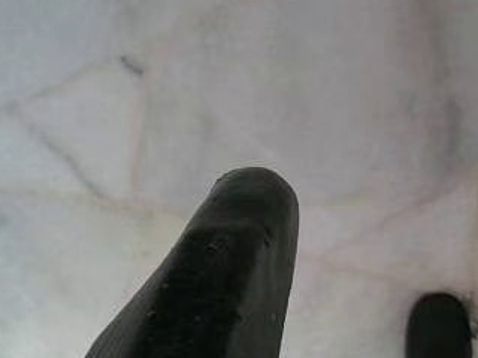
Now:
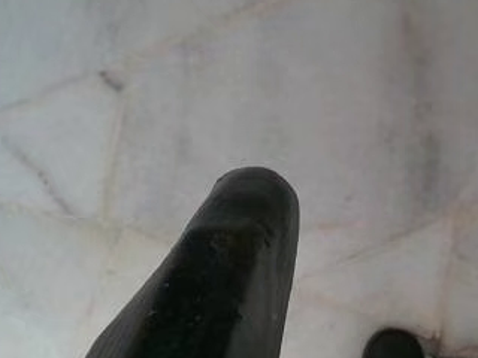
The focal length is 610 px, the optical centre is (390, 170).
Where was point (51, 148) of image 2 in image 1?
[77, 134]
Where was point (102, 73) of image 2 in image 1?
[122, 58]
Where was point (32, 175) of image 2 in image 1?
[60, 162]
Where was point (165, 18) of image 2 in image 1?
[180, 0]
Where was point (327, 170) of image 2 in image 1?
[350, 141]
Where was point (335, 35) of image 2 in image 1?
[349, 6]
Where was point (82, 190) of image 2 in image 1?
[111, 173]
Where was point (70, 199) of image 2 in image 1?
[100, 183]
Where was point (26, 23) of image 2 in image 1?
[44, 13]
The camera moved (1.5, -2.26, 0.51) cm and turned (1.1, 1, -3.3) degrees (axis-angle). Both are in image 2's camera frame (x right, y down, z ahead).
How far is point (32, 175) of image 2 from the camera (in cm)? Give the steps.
Same point in image 1: (60, 162)
Lens distortion: small
With the camera's turn undone = (60, 162) rotated by (-1.1, -1, 3.3) degrees = (47, 154)
Disparity in y = 154 − 175 = -21 px
Pixels from centre = 154 − 170 = -16 px
Depth = (focal length × move down − pixels from centre × move ahead) ÷ disparity = (610 × (-2.26) − (-16) × 0.51) ÷ (-21) = (-1378.6 − (-8.16)) ÷ (-21) = -1370.44 ÷ (-21) = 65.3 cm
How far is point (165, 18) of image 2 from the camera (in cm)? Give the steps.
Same point in image 1: (180, 0)
Lens distortion: small
With the camera's turn undone = (180, 0) rotated by (-1.1, -1, 3.3) degrees = (179, -1)
Disparity in y = -1 − 18 = -19 px
Pixels from centre = -1 − 170 = -171 px
Depth = (focal length × move down − pixels from centre × move ahead) ÷ disparity = (610 × (-2.26) − (-171) × 0.51) ÷ (-19) = (-1378.6 − (-87.21)) ÷ (-19) = -1291.39 ÷ (-19) = 68.0 cm
